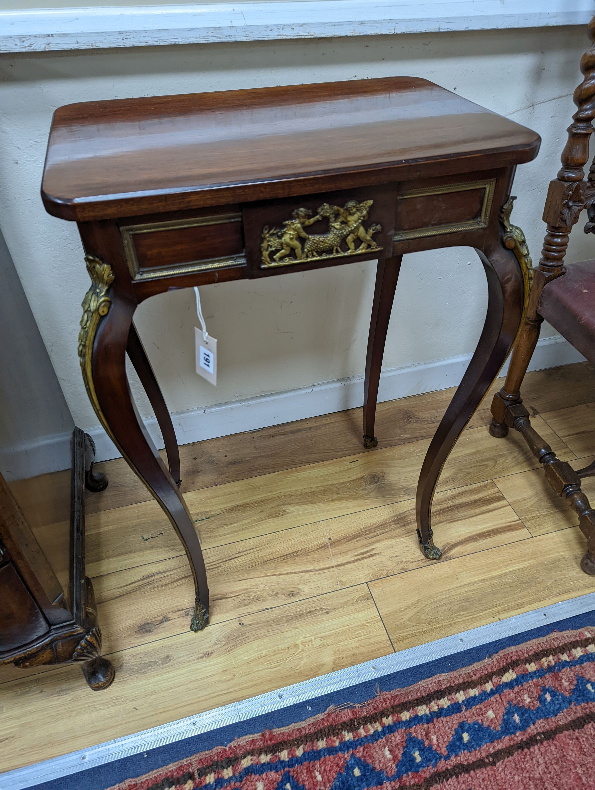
[request] Pick the larger object: the white string on tag @ <201, 314> or the table top. Answer in a sentence.
[reply] The table top comes out bigger.
[request] how long is the paper auction tag @ <206, 356>
Measure in metres. Answer in a sentence.
[reply] I'd say 0.074 m.
[request] how long the claw and ball foot @ <89, 473> in real life
Measure in metres. Answer in a sentence.
[reply] That's around 0.096 m.
